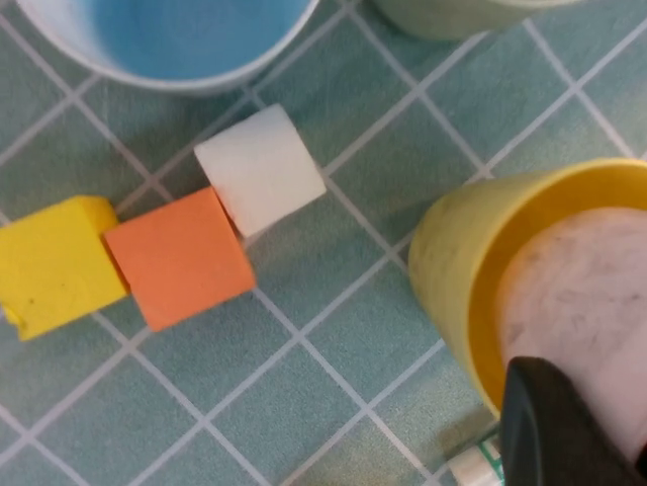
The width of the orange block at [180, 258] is 3.5 centimetres.
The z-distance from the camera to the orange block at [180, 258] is 18.9 centimetres.
